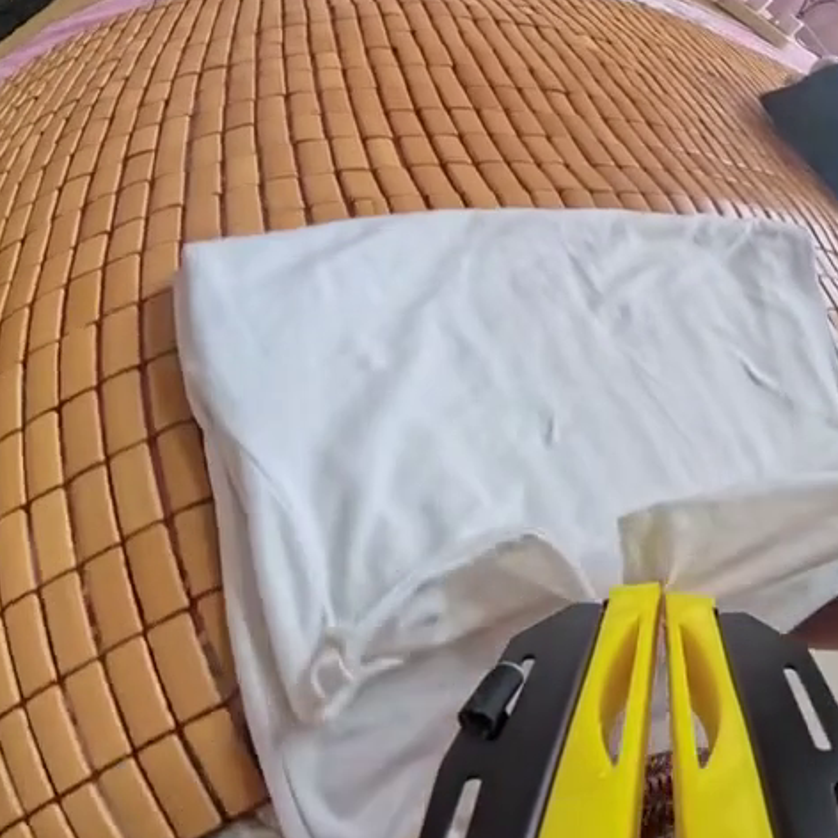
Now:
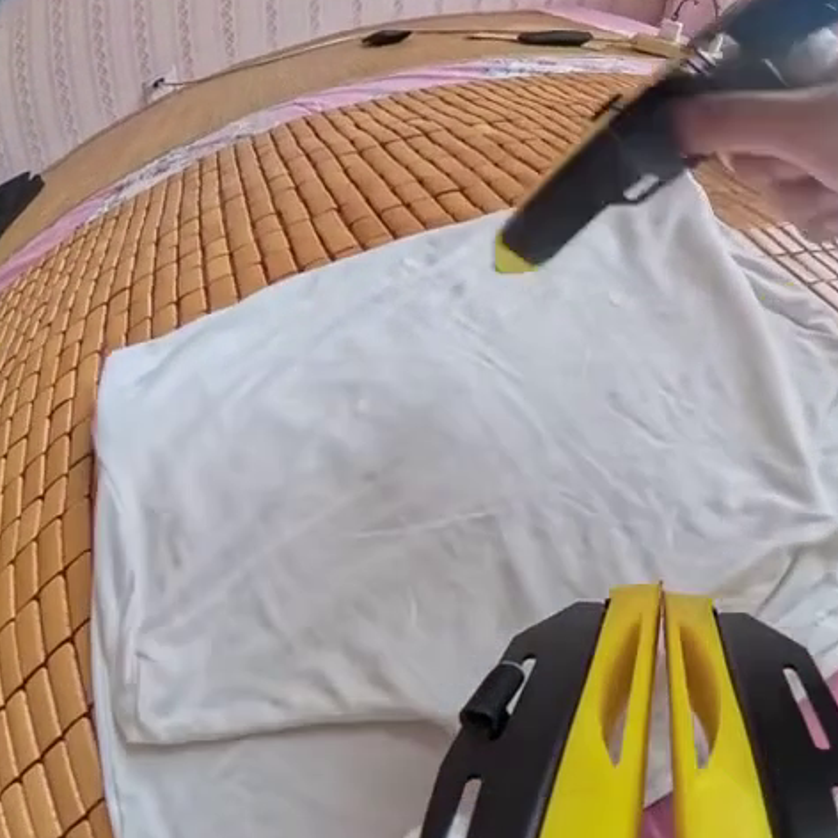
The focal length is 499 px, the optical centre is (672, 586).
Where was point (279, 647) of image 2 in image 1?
[398, 419]
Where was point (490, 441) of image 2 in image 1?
[586, 317]
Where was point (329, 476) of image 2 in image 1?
[454, 298]
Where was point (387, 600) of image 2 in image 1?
[498, 408]
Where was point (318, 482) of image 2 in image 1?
[444, 299]
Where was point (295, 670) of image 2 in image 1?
[411, 440]
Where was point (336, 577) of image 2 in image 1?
[456, 379]
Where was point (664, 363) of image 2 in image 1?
[711, 305]
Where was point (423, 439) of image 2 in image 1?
[534, 297]
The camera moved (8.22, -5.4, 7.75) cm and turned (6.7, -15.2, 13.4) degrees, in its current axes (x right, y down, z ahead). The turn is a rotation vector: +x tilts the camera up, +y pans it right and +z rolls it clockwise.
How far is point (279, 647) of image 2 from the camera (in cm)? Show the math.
Match in image 1: (398, 419)
Lens distortion: too large to triangulate
Estimated depth ≈ 17.3 cm
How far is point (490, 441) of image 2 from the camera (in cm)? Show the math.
Match in image 1: (586, 317)
Lens distortion: too large to triangulate
Estimated depth ≈ 23.6 cm
